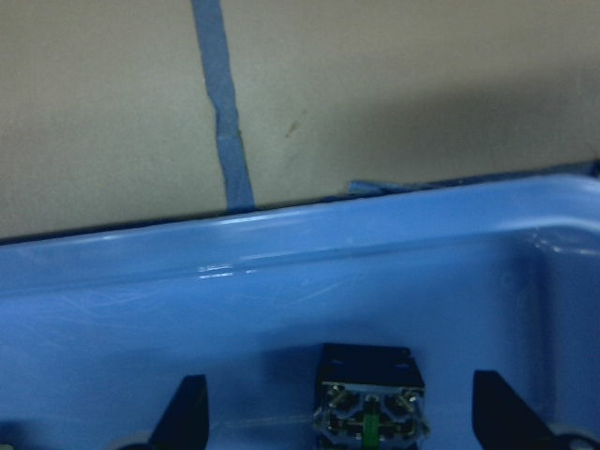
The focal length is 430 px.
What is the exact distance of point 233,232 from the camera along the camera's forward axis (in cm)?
13.7

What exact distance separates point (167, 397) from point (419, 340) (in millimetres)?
98

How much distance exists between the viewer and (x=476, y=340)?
154mm

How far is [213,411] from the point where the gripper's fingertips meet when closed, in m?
0.049

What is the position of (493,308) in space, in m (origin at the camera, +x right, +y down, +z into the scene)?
(0.066, 0.029, 0.151)

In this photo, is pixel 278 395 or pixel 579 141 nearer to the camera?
pixel 579 141

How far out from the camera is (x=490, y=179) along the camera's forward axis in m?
0.146

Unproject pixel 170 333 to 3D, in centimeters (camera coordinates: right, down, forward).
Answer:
(-5.0, 4.1, 16.2)

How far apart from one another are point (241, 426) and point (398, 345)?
6.8 cm

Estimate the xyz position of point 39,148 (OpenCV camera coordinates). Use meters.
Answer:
(-0.095, -0.027, 0.156)

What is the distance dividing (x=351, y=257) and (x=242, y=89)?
0.225 feet

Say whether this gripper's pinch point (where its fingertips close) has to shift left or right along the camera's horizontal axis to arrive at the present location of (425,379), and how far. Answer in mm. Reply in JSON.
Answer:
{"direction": "right", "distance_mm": 32}

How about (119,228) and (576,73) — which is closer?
(576,73)

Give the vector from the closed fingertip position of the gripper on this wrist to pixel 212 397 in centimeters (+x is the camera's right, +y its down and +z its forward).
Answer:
(-4.7, 0.8, 0.5)

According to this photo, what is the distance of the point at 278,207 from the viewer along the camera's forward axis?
154 millimetres

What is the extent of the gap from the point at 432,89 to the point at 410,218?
4.7cm

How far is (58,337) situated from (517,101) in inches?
7.28

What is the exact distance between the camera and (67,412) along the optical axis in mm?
171

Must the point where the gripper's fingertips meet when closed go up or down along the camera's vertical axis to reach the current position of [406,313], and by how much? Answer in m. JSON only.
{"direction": "up", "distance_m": 0.027}

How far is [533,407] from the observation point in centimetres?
15.6

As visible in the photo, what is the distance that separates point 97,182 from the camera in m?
0.156

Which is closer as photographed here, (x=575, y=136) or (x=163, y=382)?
(x=575, y=136)

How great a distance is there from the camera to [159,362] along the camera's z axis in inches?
6.47

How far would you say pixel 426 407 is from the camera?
0.160 m

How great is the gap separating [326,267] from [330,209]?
3.1 centimetres
